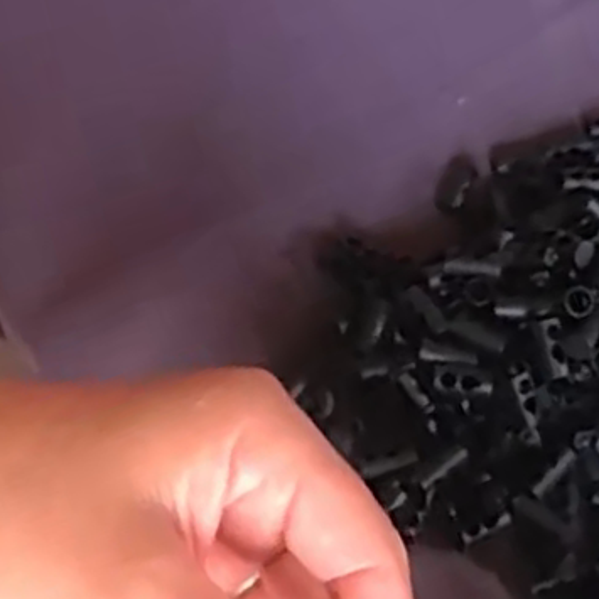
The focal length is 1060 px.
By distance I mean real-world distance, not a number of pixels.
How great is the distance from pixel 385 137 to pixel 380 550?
0.605ft

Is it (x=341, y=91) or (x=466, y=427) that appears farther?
(x=341, y=91)

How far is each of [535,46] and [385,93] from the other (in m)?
0.063

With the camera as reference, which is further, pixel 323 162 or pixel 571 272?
pixel 323 162

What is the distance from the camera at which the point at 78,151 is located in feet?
1.295

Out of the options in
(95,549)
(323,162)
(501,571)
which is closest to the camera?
(95,549)

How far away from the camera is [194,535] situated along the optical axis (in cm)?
22.3

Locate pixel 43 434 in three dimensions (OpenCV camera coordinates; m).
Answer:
(-0.052, 0.027, 0.221)

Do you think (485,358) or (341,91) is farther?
(341,91)

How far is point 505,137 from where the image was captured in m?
0.380

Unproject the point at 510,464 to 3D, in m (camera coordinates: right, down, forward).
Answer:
(0.065, 0.051, 0.326)

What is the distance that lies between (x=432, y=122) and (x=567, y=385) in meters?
0.114

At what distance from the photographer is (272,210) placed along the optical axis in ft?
1.186

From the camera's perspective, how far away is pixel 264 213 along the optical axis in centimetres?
36.0

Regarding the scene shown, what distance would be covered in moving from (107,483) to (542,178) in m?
0.208

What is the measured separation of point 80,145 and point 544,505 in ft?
0.687

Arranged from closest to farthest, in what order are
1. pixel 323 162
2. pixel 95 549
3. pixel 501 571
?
pixel 95 549
pixel 501 571
pixel 323 162

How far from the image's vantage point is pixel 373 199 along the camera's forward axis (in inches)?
14.49

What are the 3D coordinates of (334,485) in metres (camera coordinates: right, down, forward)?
(0.008, 0.040, 0.229)

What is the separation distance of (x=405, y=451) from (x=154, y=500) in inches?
4.65

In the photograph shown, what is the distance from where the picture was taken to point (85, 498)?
212mm

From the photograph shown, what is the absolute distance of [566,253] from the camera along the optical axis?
32.9cm

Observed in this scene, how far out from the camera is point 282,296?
35.4 centimetres
